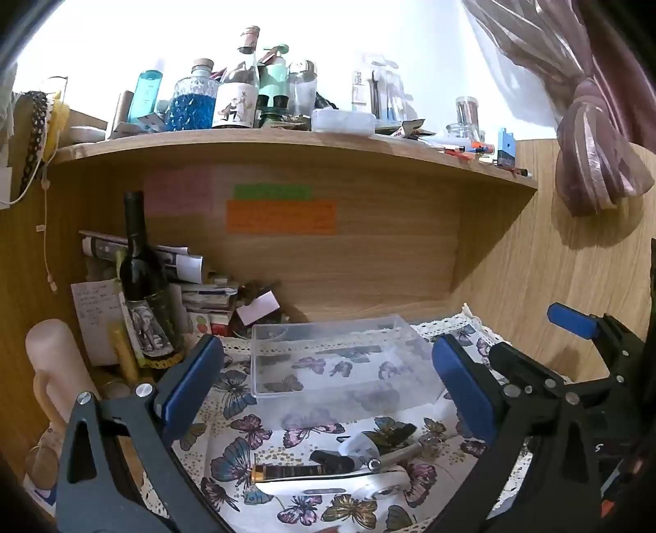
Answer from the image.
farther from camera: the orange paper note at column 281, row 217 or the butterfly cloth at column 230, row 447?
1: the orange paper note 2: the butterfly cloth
1
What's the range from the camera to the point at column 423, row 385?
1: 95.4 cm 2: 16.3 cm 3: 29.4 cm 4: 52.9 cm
3
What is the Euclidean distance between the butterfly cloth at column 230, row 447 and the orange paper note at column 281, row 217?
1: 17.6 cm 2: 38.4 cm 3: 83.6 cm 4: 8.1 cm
2
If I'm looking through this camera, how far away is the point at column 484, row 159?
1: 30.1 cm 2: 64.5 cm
1
